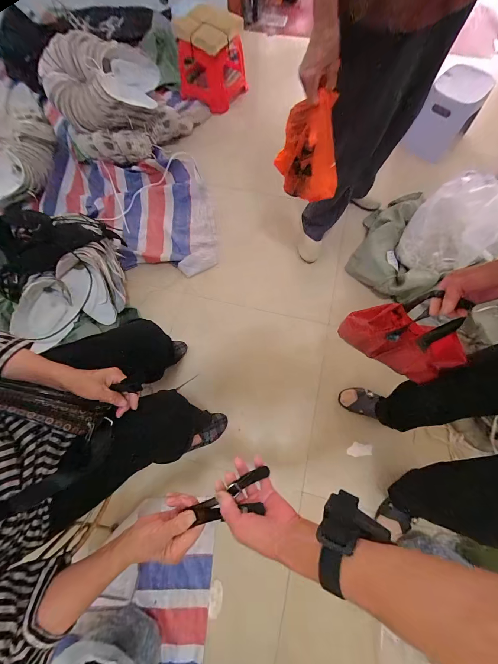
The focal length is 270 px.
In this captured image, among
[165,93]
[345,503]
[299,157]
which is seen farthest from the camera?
[165,93]

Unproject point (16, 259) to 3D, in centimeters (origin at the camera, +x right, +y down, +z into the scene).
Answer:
(-79.7, -24.8, 92.4)

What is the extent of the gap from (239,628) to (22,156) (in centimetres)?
193.6

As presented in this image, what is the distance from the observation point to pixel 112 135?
120.0cm

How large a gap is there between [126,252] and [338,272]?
899mm

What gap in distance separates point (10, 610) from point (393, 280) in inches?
47.66

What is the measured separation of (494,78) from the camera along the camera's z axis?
1556 millimetres

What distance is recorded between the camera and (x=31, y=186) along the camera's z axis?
1237 mm

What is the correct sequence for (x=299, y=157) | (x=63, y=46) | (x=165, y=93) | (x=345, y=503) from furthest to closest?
(x=165, y=93), (x=63, y=46), (x=299, y=157), (x=345, y=503)

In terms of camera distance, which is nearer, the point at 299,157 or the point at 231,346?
the point at 299,157

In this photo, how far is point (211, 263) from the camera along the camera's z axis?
115.8 centimetres

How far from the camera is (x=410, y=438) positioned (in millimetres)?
952

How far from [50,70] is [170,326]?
1149mm

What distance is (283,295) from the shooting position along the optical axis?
1137 mm

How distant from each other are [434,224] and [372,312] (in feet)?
2.06

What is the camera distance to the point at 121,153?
4.238 feet

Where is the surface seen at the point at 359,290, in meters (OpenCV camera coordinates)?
(0.447, -0.168, 1.089)

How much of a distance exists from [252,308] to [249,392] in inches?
13.45

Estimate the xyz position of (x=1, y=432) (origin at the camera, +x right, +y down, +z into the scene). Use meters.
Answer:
(-0.428, 0.174, 0.466)

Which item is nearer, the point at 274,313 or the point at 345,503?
the point at 345,503

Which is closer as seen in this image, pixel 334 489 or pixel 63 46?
pixel 334 489

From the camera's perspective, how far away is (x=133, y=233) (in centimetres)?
121.9

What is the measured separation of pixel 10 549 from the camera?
0.45 meters
